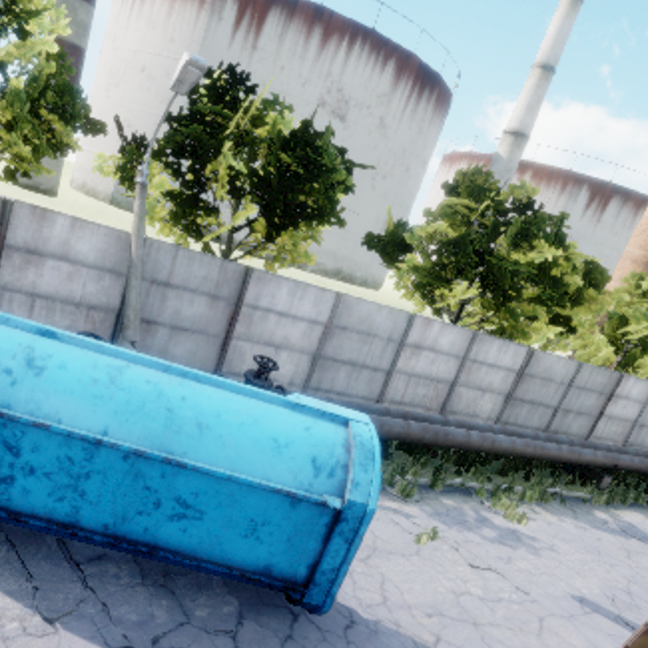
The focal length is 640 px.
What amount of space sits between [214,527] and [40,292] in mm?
8069

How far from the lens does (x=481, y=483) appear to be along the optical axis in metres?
17.7

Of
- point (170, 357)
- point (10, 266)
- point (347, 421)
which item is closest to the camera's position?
point (347, 421)

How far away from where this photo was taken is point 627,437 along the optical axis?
2869 cm

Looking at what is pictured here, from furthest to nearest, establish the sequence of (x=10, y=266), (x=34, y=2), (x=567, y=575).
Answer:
(x=34, y=2), (x=567, y=575), (x=10, y=266)

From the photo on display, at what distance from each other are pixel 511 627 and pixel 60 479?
7.81 meters

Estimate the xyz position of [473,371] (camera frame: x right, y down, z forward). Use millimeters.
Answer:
(4829, 1757, 21930)

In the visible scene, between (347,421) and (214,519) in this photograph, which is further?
(347,421)

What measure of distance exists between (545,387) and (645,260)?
67.6m

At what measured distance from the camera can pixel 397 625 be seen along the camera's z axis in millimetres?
9267

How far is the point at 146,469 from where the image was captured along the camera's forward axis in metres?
7.31

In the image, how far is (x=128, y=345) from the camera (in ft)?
42.2

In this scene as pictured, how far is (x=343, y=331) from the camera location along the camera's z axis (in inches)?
722

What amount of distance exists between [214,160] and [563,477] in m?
15.6

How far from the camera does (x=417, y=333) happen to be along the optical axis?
20.0 metres

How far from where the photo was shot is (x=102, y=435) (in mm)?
7127

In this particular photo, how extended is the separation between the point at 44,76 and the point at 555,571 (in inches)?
715

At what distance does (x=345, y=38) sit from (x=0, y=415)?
8701 cm

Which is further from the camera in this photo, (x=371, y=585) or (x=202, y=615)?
(x=371, y=585)

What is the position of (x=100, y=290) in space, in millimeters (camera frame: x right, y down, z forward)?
(-5071, -702, 14054)

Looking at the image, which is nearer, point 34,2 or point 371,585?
point 371,585

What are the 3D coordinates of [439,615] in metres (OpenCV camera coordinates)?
(1.83, 4.73, 10.04)

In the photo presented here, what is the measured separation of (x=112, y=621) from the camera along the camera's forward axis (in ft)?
22.5
